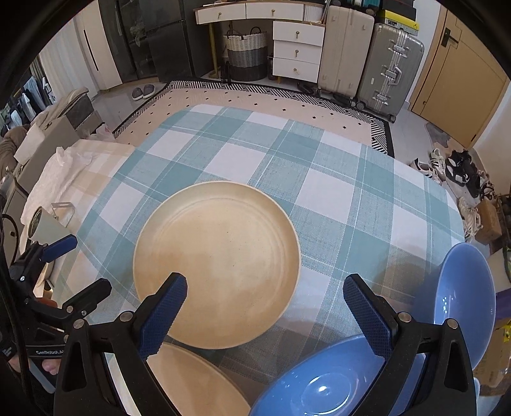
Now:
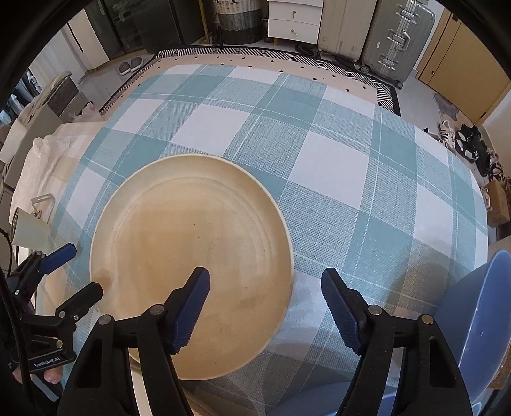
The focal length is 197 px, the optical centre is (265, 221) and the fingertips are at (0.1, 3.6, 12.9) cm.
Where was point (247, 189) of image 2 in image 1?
[269, 210]
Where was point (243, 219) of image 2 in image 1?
[264, 229]
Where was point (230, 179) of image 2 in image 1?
[256, 201]
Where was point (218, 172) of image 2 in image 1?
[247, 196]
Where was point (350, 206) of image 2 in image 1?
[339, 222]
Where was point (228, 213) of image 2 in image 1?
[253, 225]
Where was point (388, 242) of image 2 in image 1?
[369, 247]
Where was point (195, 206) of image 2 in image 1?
[228, 219]
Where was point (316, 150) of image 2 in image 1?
[315, 182]
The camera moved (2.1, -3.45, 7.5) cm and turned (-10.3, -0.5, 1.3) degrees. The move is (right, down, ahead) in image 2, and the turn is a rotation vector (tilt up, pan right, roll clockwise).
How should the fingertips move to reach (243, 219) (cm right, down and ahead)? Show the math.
Same point in image 1: (264, 229)
Lens distortion: small
Without the rotation = (264, 229) rotated by (10.3, 0.5, -1.3) degrees = (266, 193)
Shift in y = 193 - 219 = -26 px
Pixels from centre = 193 - 221 = -28 px
Depth = (focal length * move down - pixels from centre * move ahead) / shift = (197 * (-3.45) - (-28) * 7.5) / (-26) = (-679.65 - (-210)) / (-26) = -469.65 / (-26) = 18.1 cm
Right of the camera = (x - centre x) * depth / focal length = (243 - 265) * 18.1 / 197 = -2.0 cm
Down from the camera = (y - centre y) * depth / focal length = (219 - 221) * 18.1 / 197 = -0.2 cm
Offset = (right, down, depth) - fingertips = (-2.0, -0.2, 18.1) - (0.1, 3.6, 12.9) = (-2.1, -3.8, 5.2) cm
Would the fingertips close on that exact spot? no
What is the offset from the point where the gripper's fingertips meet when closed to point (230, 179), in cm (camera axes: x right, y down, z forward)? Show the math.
Same point in image 1: (256, 201)
Lens distortion: small
Without the rotation = (256, 201) rotated by (10.3, 0.5, -1.3) degrees = (257, 164)
Shift in x = 257 - 230 = 27 px
Pixels from centre = 257 - 265 = -8 px
Depth = (focal length * move right - pixels from centre * move ahead) / shift = (197 * 2.1 - (-8) * 7.5) / 27 = (413.7 - (-60)) / 27 = 473.7 / 27 = 17.5 cm
Right of the camera = (x - centre x) * depth / focal length = (230 - 265) * 17.5 / 197 = -3.1 cm
Down from the camera = (y - centre y) * depth / focal length = (179 - 221) * 17.5 / 197 = -3.7 cm
Offset = (right, down, depth) - fingertips = (-3.1, -3.7, 17.5) - (0.1, 3.6, 12.9) = (-3.2, -7.3, 4.6) cm
Would the fingertips close on that exact spot? no
